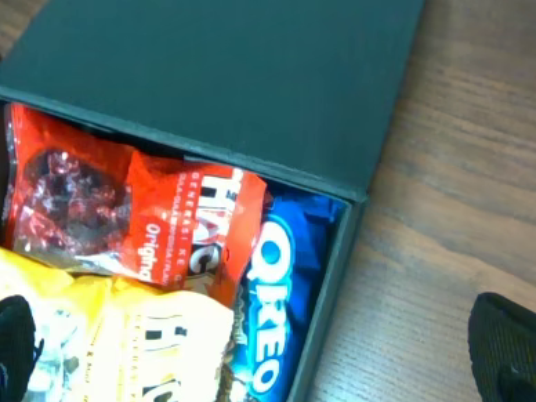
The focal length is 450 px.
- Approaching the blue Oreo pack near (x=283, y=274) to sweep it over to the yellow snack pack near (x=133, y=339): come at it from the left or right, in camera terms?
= right
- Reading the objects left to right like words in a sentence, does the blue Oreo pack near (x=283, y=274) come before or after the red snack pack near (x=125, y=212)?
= after
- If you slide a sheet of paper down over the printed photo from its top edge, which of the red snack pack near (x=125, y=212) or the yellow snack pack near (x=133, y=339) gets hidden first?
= the red snack pack
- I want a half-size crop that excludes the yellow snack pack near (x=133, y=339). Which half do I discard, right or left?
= left
